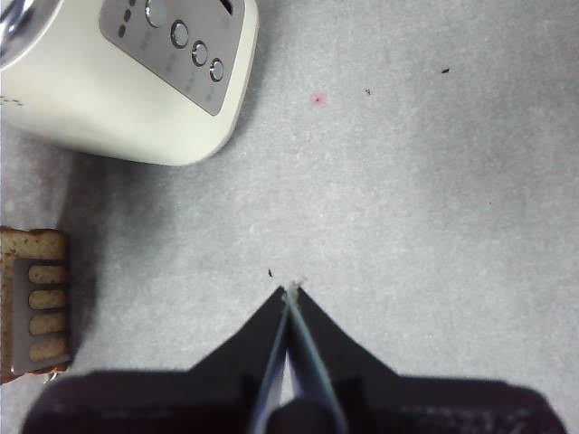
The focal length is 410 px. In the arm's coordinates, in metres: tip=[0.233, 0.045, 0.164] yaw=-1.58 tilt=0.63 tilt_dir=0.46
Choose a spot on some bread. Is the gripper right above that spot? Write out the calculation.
Bread: pixel (32, 245)
Spot straight below the gripper: (364, 293)
Gap right in the picture ≈ -0.237 m
Gap up in the picture ≈ 0.033 m
Picture right, in the arm's axes = (cos(yaw), sin(yaw)) = (cos(-1.58), sin(-1.58)) = (-0.009, -1.000)
Picture up, in the arm's axes = (-sin(yaw), cos(yaw)) = (1.000, -0.009)
Move = gap right × picture right + gap up × picture up = -0.237 × (-0.009, -1.000) + 0.033 × (1.000, -0.009) = (0.035, 0.237) m
New position = tip + move = (0.233, 0.045) + (0.035, 0.237) = (0.268, 0.282) m
Distance to move = √(0.035² + 0.237²) = 0.240 m
Lined up (within 0.02 m)? 0.240 ≥ 0.02, so no
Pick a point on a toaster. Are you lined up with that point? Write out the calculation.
Toaster: pixel (136, 99)
Spot straight below the gripper: (364, 293)
Gap right in the picture ≈ -0.096 m
Gap up in the picture ≈ 0.096 m
Picture right, in the arm's axes = (cos(yaw), sin(yaw)) = (cos(-1.58), sin(-1.58)) = (-0.009, -1.000)
Picture up, in the arm's axes = (-sin(yaw), cos(yaw)) = (1.000, -0.009)
Move = gap right × picture right + gap up × picture up = -0.096 × (-0.009, -1.000) + 0.096 × (1.000, -0.009) = (0.097, 0.095) m
New position = tip + move = (0.233, 0.045) + (0.097, 0.095) = (0.330, 0.140) m
Distance to move = √(0.097² + 0.095²) = 0.136 m
Lined up (within 0.02 m)? 0.136 ≥ 0.02, so no
